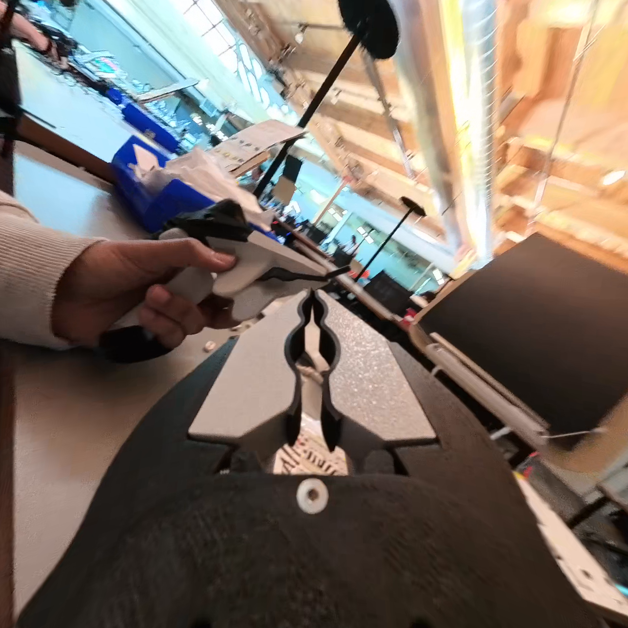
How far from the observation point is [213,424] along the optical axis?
0.219ft

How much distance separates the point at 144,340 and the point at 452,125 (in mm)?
4219

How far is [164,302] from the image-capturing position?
178mm

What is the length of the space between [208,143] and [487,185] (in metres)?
4.13

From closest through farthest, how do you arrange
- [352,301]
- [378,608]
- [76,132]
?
1. [378,608]
2. [76,132]
3. [352,301]

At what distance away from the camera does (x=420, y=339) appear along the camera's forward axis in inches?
20.46

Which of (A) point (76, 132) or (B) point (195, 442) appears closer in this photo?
(B) point (195, 442)

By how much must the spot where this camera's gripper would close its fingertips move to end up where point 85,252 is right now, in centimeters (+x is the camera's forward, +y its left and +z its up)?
(1.2, 14.2, 2.4)

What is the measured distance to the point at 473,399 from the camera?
57.27 inches

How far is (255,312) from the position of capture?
20.1cm

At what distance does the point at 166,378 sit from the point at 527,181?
5.18 metres

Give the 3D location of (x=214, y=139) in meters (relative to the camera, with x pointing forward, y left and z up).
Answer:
(4.273, 1.615, 2.830)

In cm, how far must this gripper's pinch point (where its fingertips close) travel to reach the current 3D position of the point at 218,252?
8.4

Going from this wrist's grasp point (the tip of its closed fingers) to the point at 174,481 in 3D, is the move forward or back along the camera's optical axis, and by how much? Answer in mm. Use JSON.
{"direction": "back", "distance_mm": 97}

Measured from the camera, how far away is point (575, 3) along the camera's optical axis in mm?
1754

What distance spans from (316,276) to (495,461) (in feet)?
0.50

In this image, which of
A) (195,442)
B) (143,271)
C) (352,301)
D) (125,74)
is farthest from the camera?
(125,74)

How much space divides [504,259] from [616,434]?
1.149 ft

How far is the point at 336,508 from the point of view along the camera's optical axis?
4.8 cm

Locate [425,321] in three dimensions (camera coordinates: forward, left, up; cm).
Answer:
(52.6, -22.3, -1.5)

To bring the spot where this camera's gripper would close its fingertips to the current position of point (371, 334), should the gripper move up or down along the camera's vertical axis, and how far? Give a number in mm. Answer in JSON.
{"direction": "down", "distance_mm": 22}

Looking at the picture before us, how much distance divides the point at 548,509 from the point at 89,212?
2.064 feet

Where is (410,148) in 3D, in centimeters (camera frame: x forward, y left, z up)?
(474.3, -173.4, 297.7)

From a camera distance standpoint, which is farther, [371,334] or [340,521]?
[371,334]

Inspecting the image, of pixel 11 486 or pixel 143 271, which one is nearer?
pixel 11 486

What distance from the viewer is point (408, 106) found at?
2838 mm
